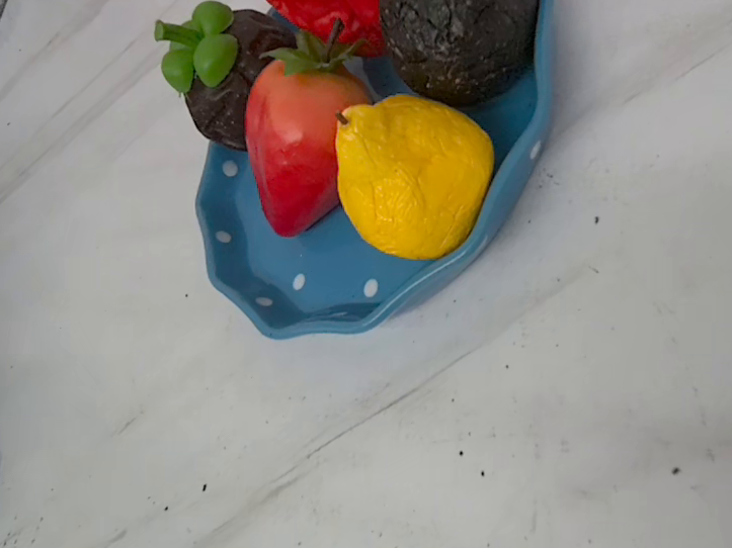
depth of the surface at 315,111
In centimeters, please.
Approximately 26.8 cm.
Figure out whether the surface at 104,370 or the surface at 498,333 is nearer the camera.
The surface at 498,333.
Which one is deeper in the image, the surface at 585,484 or the surface at 272,361?
The surface at 272,361.
Estimate how far from the lens the surface at 654,131 is. In centimeters, please.
Approximately 22.6 cm.
How far off is the surface at 556,509 from whoever took this picture? In centimeters, please.
Approximately 21.2 cm.
